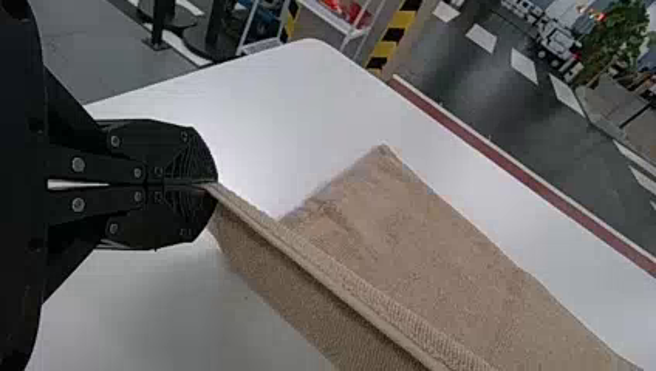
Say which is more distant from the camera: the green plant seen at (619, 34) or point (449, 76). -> the green plant seen at (619, 34)
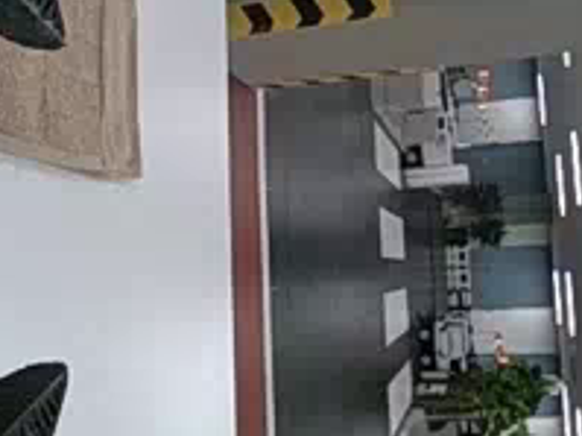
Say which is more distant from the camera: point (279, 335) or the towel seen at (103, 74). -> point (279, 335)
